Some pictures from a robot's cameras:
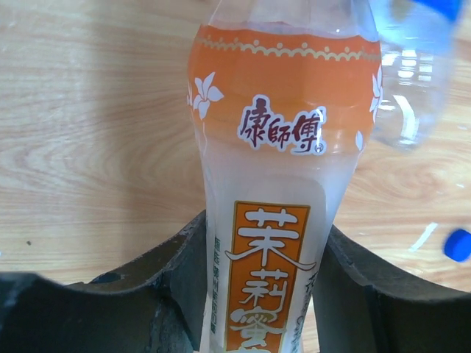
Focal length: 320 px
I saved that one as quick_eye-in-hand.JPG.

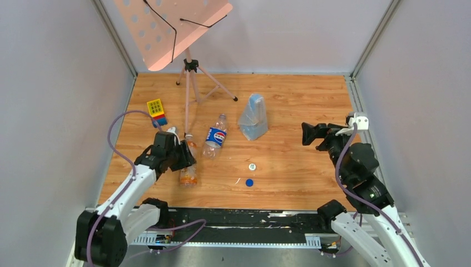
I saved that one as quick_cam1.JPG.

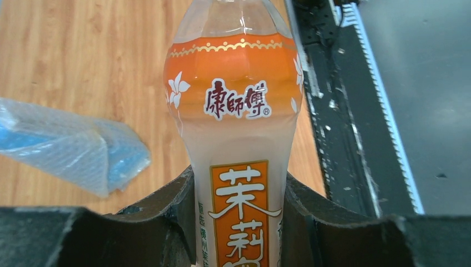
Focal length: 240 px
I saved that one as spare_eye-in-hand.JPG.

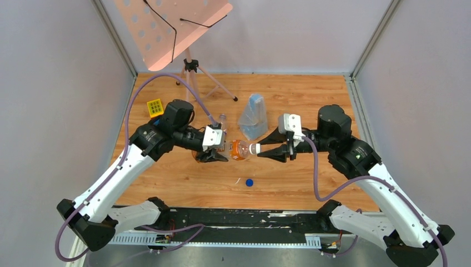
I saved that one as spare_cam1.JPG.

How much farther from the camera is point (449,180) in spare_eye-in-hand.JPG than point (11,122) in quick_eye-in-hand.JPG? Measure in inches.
8.4
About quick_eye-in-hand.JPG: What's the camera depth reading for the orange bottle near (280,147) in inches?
3.2
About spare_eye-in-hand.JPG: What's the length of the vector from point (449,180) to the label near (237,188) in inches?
16.8
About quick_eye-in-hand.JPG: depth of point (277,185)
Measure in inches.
3.4
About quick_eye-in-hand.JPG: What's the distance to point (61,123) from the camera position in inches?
6.2
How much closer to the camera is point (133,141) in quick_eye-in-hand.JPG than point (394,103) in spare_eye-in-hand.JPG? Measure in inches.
9.3
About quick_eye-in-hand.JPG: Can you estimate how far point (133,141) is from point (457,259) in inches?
11.8
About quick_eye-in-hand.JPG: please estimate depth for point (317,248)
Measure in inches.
3.8
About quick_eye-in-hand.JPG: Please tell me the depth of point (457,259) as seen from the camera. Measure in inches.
11.0
